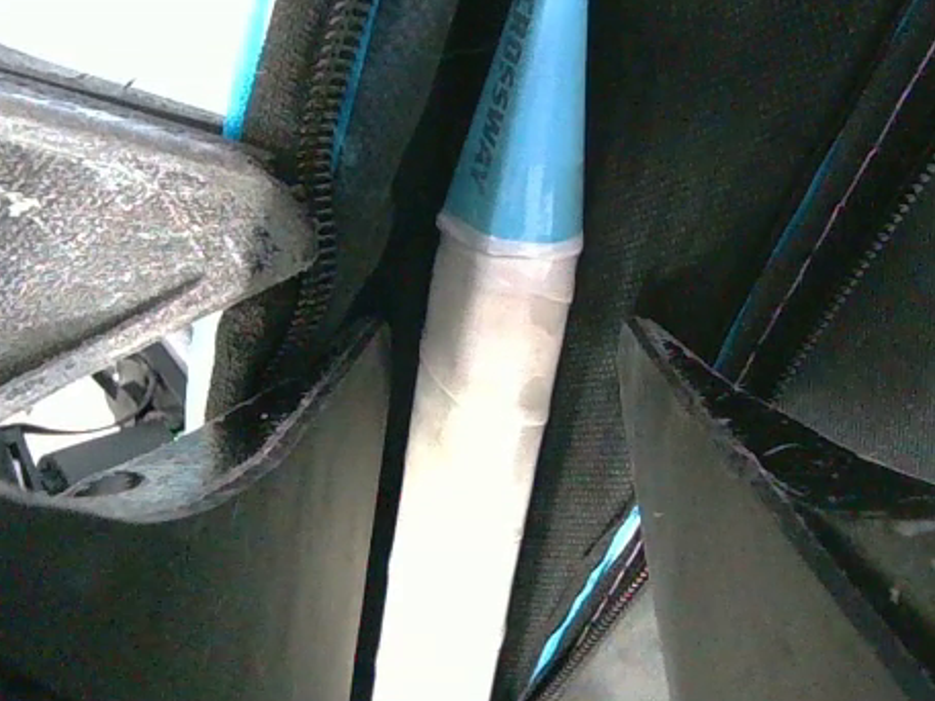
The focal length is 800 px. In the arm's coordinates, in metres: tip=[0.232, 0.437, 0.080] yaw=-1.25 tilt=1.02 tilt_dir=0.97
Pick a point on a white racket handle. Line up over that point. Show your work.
White racket handle: at (498, 426)
Where the gripper would land: (503, 337)
Error right in the picture ~ 0.011 m
Error up in the picture ~ -0.011 m
Picture right, in the arm's axes = (cos(yaw), sin(yaw)) = (cos(-1.25), sin(-1.25)) = (0.315, -0.949)
Picture up, in the arm's axes = (-sin(yaw), cos(yaw)) = (0.949, 0.315)
Move = error right * picture right + error up * picture up = 0.011 * (0.315, -0.949) + (-0.011) * (0.949, 0.315) = (-0.007, -0.014) m
Goal = tip + move = (0.232, 0.437) + (-0.007, -0.014) = (0.225, 0.423) m
Length of the move = sqrt((-0.007)**2 + (-0.014)**2) = 0.016 m
Lined up already (within 0.02 m)? 0.016 < 0.02, so yes
